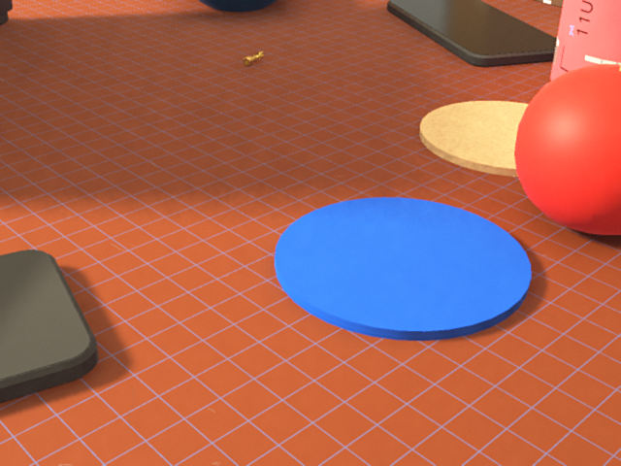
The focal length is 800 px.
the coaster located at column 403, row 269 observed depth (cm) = 29.7
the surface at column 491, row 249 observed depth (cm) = 31.1
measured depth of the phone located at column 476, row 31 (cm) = 56.7
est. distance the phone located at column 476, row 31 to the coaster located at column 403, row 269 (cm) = 32.3
